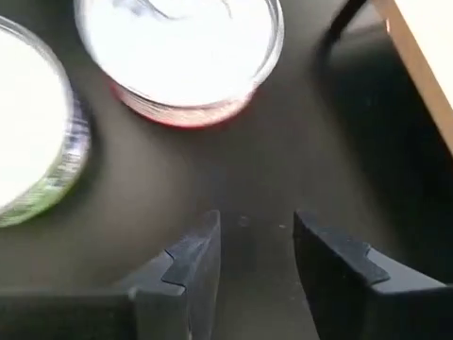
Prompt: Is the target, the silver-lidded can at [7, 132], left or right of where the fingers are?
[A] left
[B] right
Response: A

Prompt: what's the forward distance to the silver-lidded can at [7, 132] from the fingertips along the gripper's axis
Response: 0.017 metres

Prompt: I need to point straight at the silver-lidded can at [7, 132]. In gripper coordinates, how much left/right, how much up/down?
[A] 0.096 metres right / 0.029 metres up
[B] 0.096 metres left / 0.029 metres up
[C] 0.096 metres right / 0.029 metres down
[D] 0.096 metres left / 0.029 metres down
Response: B

